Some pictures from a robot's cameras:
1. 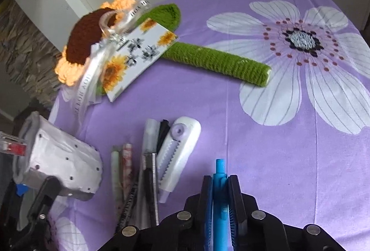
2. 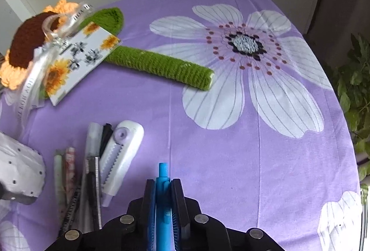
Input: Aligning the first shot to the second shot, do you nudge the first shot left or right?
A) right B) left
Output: B
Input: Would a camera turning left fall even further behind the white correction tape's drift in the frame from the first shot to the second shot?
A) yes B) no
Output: B
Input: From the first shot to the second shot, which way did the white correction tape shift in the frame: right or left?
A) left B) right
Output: A
